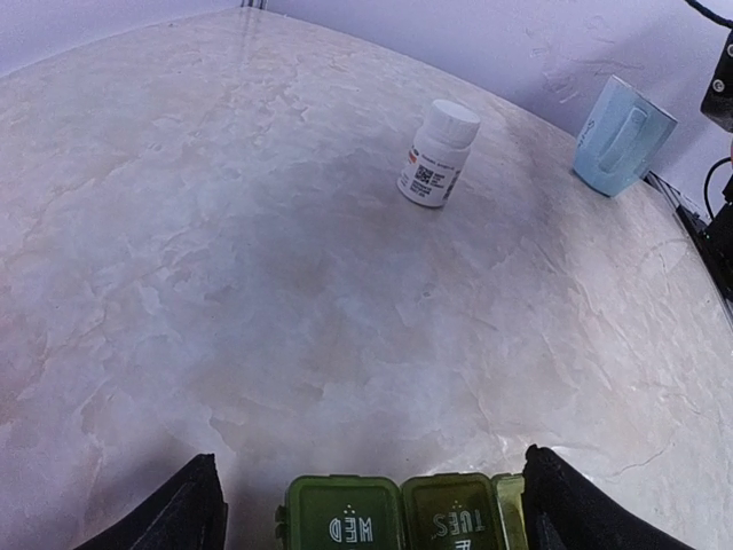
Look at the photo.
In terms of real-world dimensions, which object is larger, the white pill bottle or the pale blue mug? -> The pale blue mug
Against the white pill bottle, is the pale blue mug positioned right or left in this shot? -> Right
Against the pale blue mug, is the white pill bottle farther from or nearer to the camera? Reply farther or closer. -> Closer
